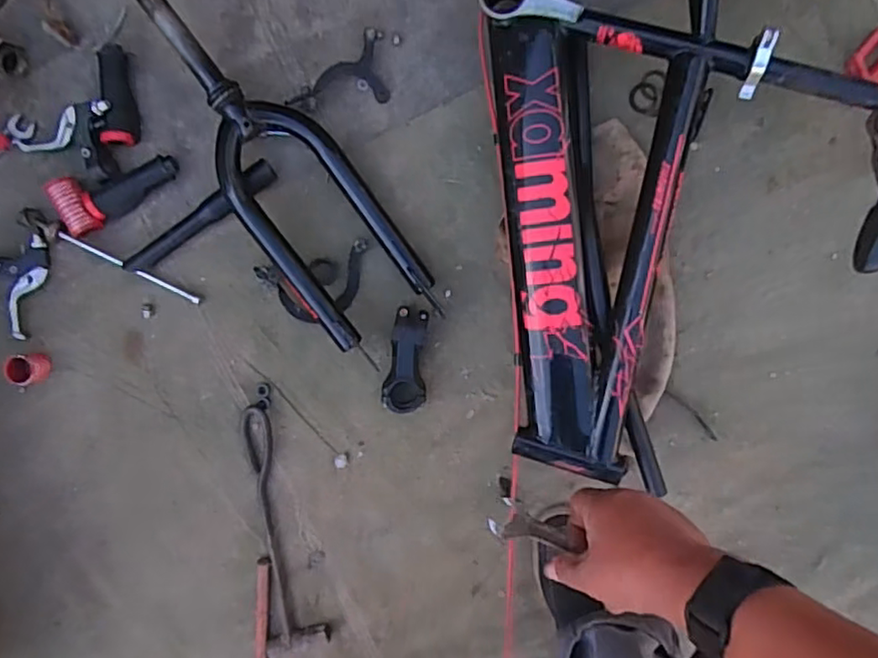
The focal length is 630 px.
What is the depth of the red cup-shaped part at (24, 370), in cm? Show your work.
Edge pixels: (3, 369), (52, 369)
Actual span ≈ 5.5 cm
Span in the image = 52 − 3 = 49 px
Depth = focal length × actual span / span in the image = 630 × 5.5 / 49 = 70.7 cm
